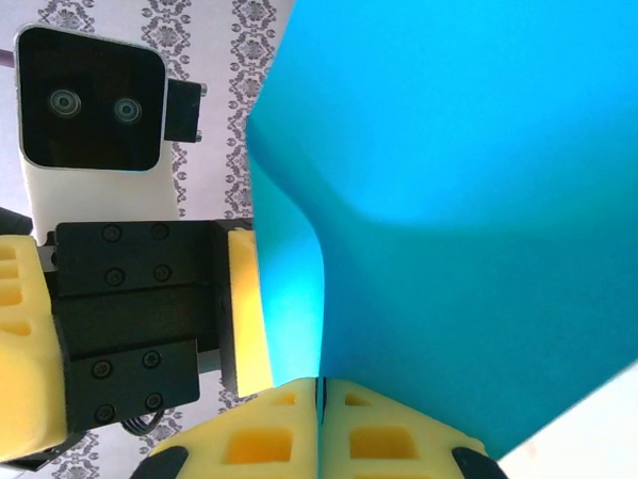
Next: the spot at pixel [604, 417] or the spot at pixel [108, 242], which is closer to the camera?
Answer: spot at pixel [108, 242]
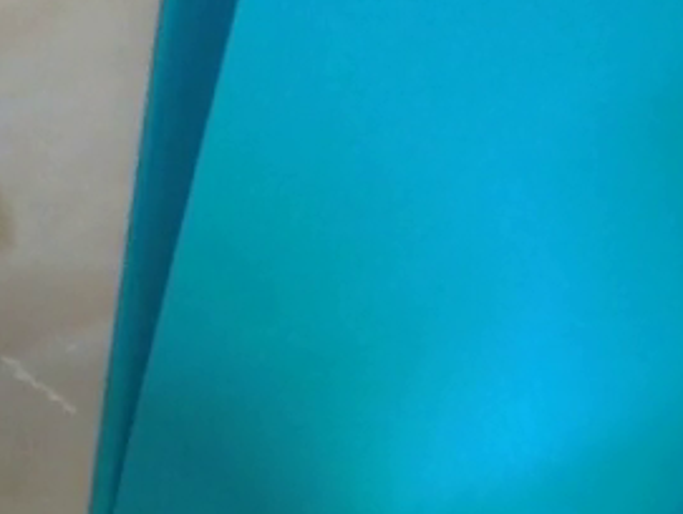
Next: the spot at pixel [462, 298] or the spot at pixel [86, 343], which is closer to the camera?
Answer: spot at pixel [86, 343]
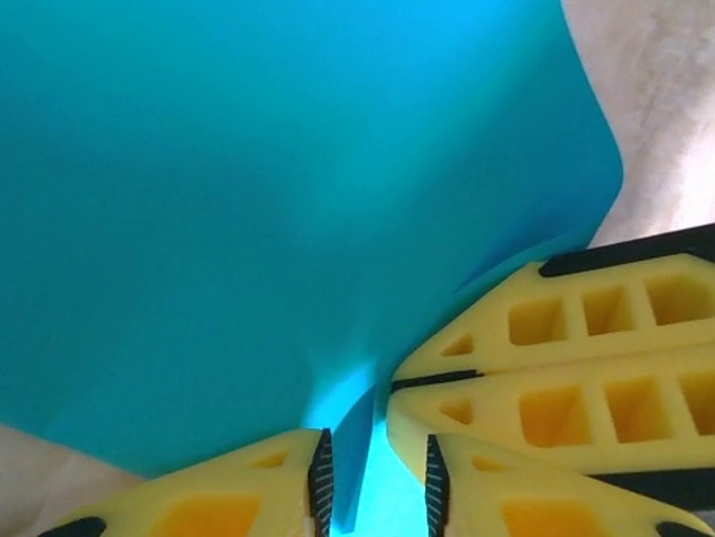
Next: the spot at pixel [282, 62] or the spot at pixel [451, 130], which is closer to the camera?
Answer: spot at pixel [282, 62]
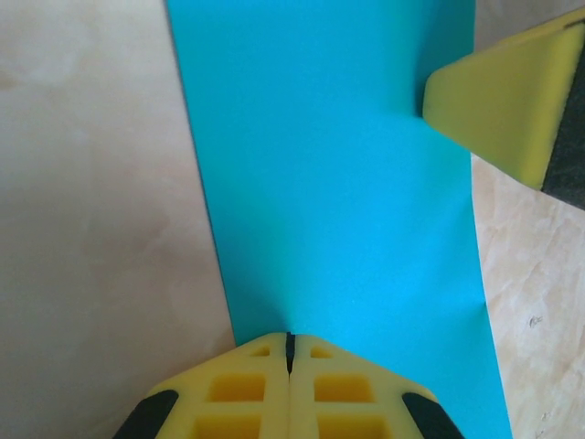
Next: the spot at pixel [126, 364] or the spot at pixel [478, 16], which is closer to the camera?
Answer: spot at pixel [126, 364]
